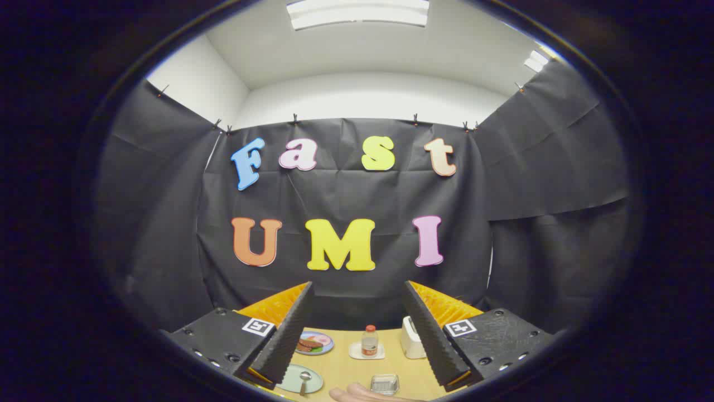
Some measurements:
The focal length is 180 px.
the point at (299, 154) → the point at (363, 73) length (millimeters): 1540
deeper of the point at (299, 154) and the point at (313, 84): point at (313, 84)
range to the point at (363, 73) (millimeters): 1544
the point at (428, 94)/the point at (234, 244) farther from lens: point at (428, 94)
